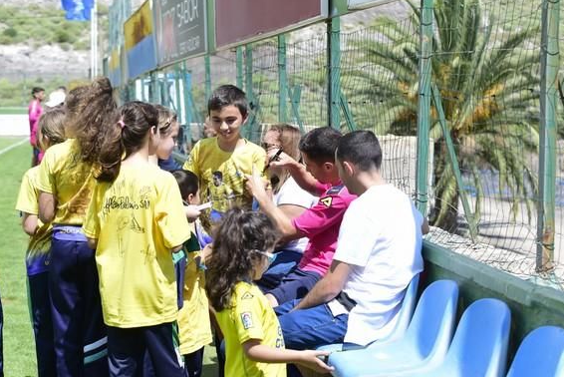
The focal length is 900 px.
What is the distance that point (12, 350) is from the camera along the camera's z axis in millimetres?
6582

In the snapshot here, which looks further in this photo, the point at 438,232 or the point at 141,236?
the point at 438,232

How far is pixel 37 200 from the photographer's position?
4.78 m

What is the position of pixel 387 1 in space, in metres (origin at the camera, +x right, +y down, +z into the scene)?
(0.54, -0.96, 4.60)

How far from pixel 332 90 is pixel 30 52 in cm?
7648

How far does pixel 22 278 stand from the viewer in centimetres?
922

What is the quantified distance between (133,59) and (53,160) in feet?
51.3

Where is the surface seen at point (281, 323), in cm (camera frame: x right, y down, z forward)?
(0, 66, 441)

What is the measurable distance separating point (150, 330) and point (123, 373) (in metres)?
0.28

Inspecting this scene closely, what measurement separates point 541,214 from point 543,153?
0.26m

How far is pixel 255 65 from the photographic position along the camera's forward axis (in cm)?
921

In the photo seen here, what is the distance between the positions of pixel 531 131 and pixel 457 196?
6.04 feet

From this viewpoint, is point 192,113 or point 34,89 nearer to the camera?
point 192,113

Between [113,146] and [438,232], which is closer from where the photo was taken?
[113,146]

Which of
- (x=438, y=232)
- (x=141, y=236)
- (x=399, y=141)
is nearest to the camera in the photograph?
(x=141, y=236)

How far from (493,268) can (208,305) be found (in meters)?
2.02

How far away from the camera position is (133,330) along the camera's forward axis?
4379mm

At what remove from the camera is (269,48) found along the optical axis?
27.4ft

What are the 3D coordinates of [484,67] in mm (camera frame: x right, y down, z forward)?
(1679, -1002, 7446)

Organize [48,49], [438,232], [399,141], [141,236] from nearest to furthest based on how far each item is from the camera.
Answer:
[141,236] < [438,232] < [399,141] < [48,49]

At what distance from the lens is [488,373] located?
3.53 meters

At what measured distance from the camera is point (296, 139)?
574cm

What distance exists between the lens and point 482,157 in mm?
10917
